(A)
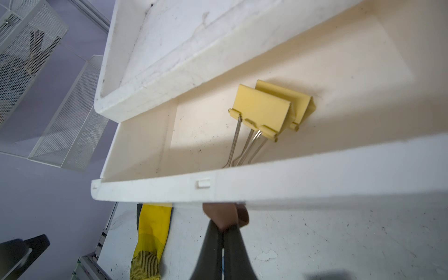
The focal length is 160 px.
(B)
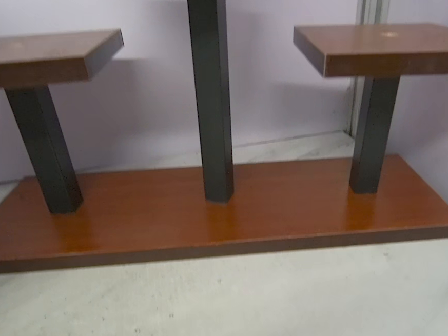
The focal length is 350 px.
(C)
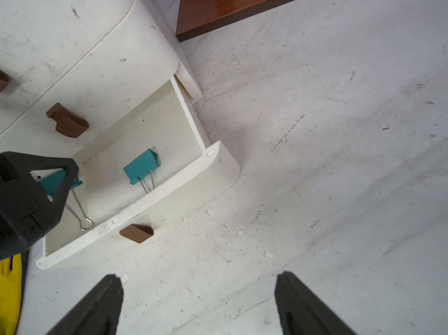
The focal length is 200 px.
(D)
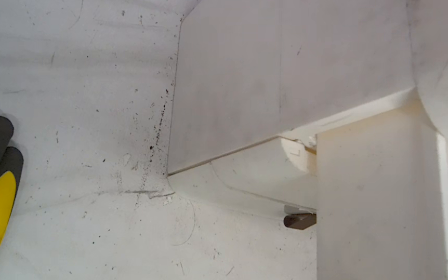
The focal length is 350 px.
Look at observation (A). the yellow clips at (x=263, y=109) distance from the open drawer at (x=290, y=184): 65 mm
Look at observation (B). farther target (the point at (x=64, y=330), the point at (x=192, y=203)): the point at (x=192, y=203)
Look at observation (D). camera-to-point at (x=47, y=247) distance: 262 mm
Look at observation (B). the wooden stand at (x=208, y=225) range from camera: 334 mm
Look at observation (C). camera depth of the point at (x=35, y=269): 327 mm
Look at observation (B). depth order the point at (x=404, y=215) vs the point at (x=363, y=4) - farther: the point at (x=363, y=4)
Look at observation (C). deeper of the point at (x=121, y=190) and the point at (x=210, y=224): the point at (x=121, y=190)
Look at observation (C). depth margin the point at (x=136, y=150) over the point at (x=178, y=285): 86 mm
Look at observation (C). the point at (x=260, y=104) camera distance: 275 mm
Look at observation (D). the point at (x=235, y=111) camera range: 265 mm
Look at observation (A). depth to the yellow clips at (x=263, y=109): 113 mm
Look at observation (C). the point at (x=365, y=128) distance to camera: 229 mm
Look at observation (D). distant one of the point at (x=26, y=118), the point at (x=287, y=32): the point at (x=26, y=118)
